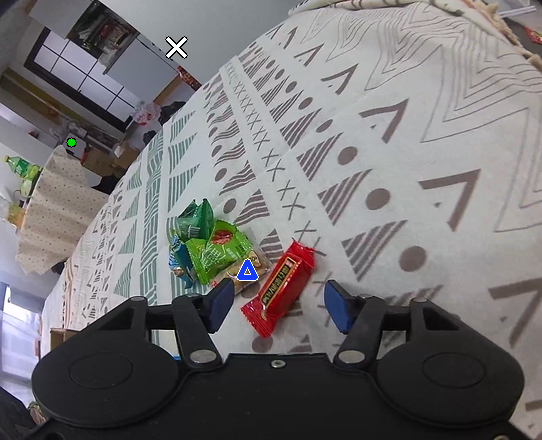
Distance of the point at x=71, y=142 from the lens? approx. 80.5 inches
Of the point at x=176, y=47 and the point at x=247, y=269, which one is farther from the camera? the point at x=176, y=47
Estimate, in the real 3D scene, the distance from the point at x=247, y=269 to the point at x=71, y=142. approx. 122.3 inches
